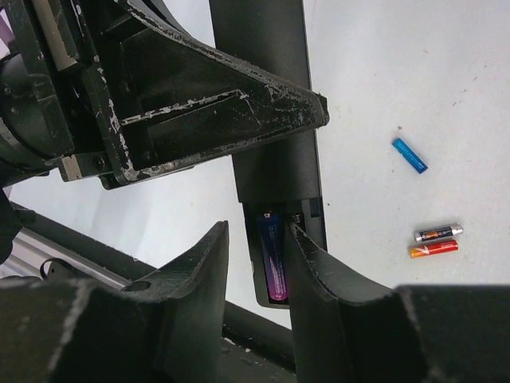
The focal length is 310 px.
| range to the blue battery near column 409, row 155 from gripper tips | 24 centimetres. |
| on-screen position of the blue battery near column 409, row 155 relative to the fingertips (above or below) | Above. |
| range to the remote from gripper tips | 3 centimetres. |
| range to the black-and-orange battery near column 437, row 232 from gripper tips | 23 centimetres. |
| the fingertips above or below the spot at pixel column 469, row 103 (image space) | Below. |
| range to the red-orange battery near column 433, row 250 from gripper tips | 23 centimetres. |
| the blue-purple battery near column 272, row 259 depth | 14 centimetres. |
